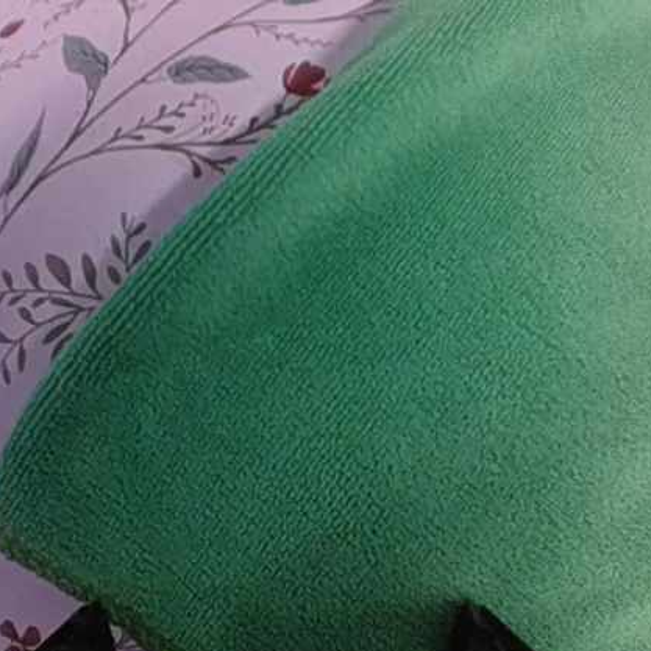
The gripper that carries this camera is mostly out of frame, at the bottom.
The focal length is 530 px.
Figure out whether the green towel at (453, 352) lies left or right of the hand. Right
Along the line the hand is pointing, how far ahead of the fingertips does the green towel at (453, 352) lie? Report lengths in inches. 1 inch
